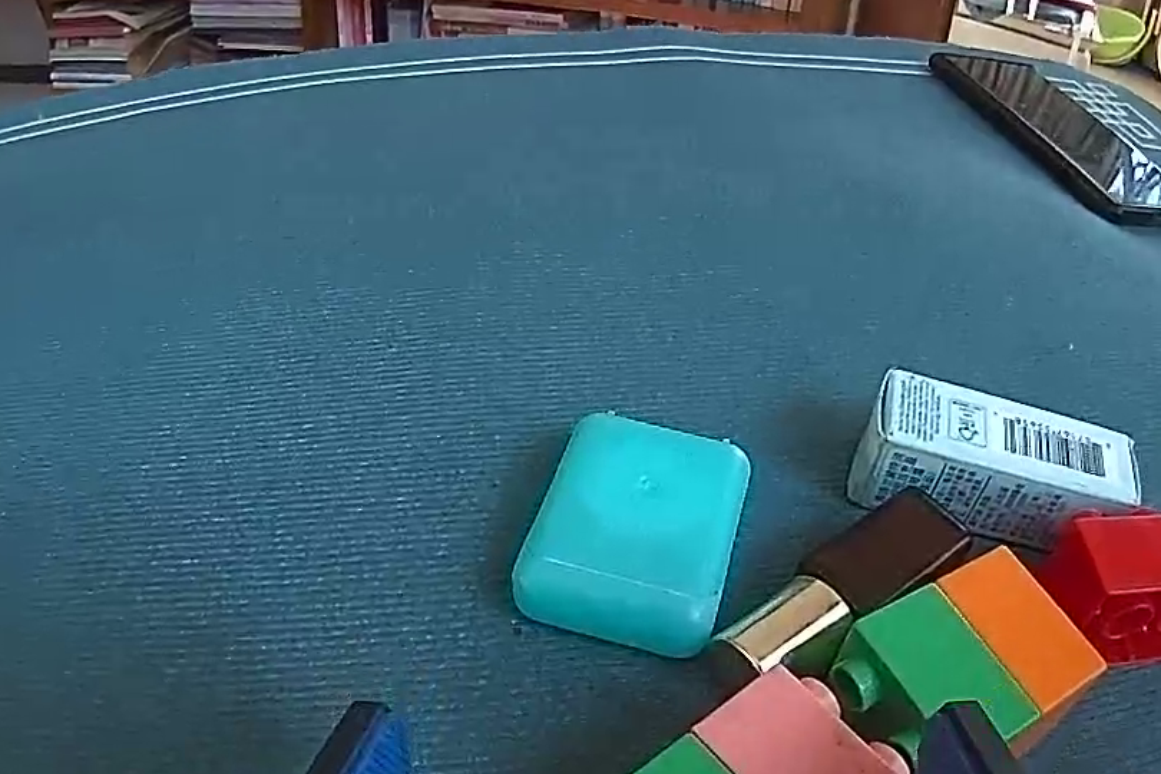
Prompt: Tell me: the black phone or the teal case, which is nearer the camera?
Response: teal case

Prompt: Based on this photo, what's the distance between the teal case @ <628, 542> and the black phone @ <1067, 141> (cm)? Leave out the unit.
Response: 32.8

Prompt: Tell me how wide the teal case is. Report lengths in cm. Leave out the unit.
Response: 3.8

